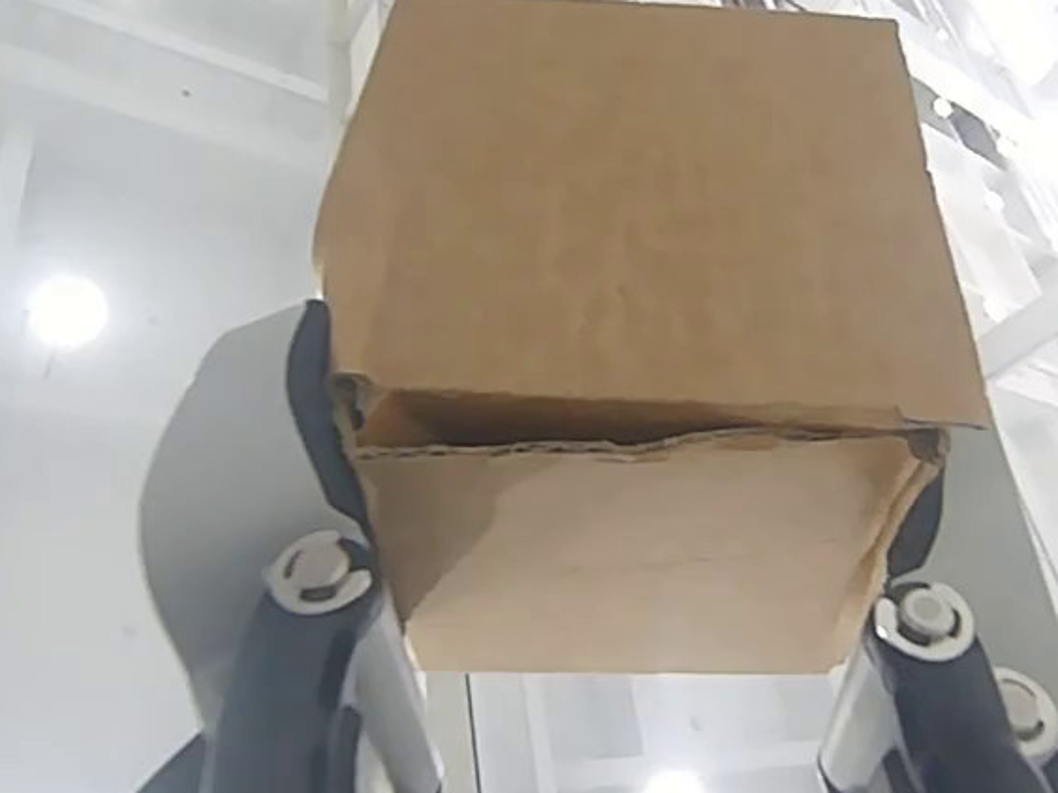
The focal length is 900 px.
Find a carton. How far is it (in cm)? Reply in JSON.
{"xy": [637, 241], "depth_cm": 10.7}
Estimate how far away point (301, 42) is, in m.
7.67
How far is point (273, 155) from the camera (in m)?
7.26
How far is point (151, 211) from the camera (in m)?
6.59
